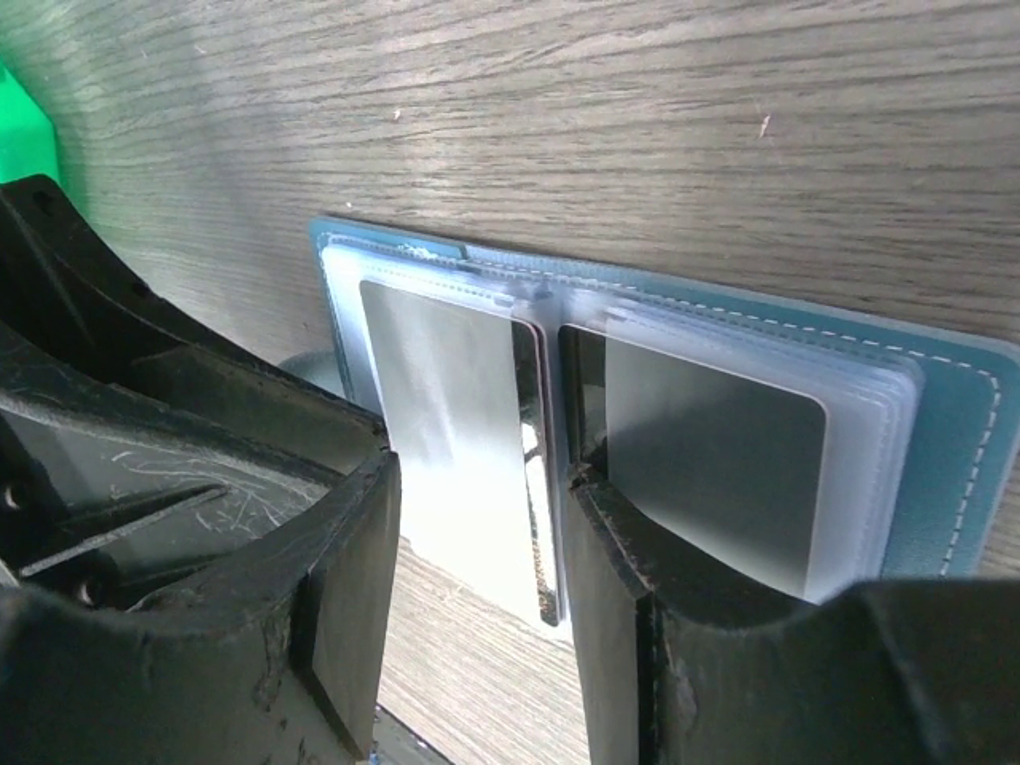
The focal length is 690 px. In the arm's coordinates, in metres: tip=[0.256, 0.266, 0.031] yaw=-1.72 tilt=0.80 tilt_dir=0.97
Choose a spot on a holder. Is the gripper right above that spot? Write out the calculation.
Holder: pixel (966, 462)
Where the gripper would land: (516, 448)
Offset right in the image: about 0.080 m
Offset up in the image: about 0.033 m (as if seen from straight overhead; perspective puts the point's pixel below the landing spot)
Image right, in the arm's axes = (cos(yaw), sin(yaw)) = (cos(-1.72), sin(-1.72)) = (-0.149, -0.989)
Image up, in the arm's axes = (-sin(yaw), cos(yaw)) = (0.989, -0.149)
Move = offset right * image right + offset up * image up = 0.080 * (-0.149, -0.989) + 0.033 * (0.989, -0.149) = (0.021, -0.084) m
Goal = tip + move = (0.256, 0.266) + (0.021, -0.084) = (0.277, 0.182) m
Length of the move = sqrt(0.021^2 + (-0.084)^2) = 0.087 m
Lined up (within 0.02 m)? 0.087 >= 0.02, so no
